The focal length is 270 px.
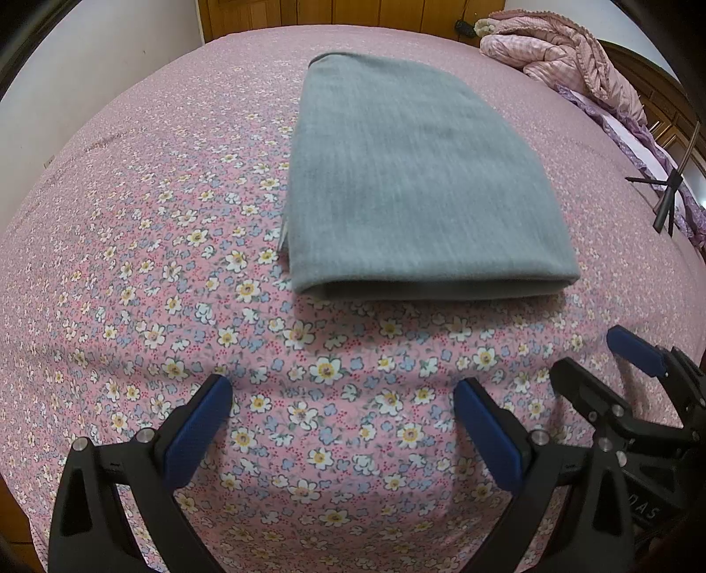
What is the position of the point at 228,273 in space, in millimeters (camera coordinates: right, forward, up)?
(-60, 130, 13)

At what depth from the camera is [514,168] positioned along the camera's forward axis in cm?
14.7

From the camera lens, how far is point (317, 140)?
130 millimetres

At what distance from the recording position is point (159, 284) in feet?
0.408

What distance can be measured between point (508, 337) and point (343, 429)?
9.4cm

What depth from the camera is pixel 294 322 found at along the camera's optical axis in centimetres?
12.1

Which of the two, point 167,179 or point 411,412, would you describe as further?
point 167,179

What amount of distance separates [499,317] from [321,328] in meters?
0.093

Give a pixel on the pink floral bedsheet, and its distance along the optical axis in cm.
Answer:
(132, 264), 12.8 cm

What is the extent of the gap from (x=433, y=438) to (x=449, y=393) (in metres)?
0.022

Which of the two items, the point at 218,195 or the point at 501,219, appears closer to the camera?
the point at 501,219

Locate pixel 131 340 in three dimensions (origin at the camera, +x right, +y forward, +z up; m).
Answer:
(-0.113, 0.109, -0.022)

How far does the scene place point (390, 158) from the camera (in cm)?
13.3

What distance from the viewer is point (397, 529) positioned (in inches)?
3.31

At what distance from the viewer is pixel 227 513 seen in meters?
0.082

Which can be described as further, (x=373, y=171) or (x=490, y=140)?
(x=490, y=140)

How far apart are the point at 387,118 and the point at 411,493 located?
8.61 inches

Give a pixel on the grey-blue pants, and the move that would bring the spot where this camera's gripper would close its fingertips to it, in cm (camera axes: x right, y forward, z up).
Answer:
[410,185], offset (3.2, -0.7, 9.1)

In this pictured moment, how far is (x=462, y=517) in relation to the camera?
0.086 meters
